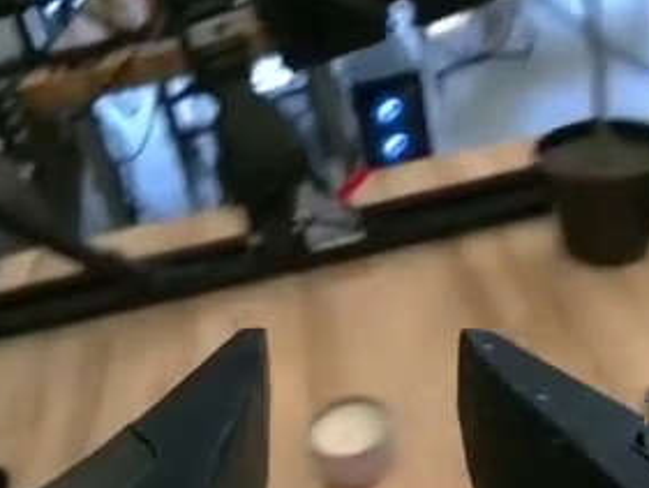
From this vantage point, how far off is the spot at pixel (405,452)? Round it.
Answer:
Around 21 inches
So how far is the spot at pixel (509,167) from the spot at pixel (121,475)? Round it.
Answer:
Around 32 inches
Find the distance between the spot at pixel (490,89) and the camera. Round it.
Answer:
Around 127 inches
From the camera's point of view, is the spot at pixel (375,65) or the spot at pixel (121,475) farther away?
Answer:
The spot at pixel (375,65)
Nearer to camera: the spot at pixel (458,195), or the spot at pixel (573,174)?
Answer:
The spot at pixel (573,174)
